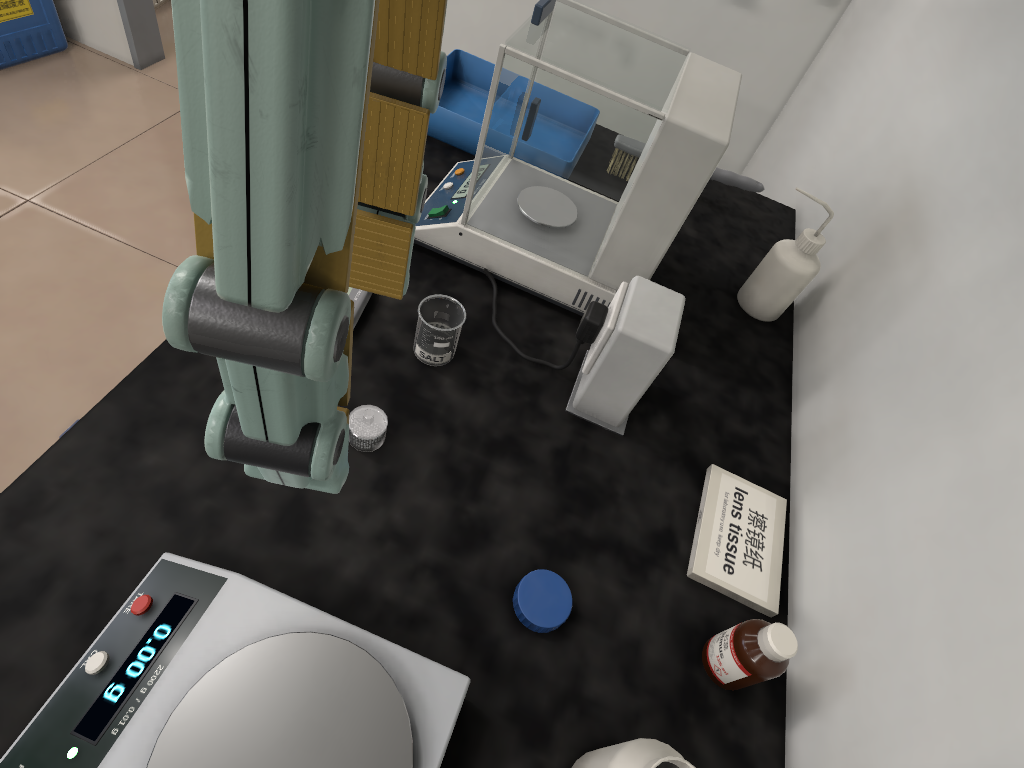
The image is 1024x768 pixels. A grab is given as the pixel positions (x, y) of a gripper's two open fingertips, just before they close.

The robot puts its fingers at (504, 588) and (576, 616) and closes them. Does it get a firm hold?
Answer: Yes

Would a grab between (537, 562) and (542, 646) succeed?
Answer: Yes

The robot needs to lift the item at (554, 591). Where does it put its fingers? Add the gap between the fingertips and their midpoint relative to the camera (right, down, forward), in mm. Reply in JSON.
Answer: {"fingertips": [[513, 572], [568, 633]], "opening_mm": 76, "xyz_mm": [28, 213, 562]}

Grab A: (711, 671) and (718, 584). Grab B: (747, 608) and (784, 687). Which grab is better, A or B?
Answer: B

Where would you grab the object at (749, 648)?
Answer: [[737, 616], [785, 681]]

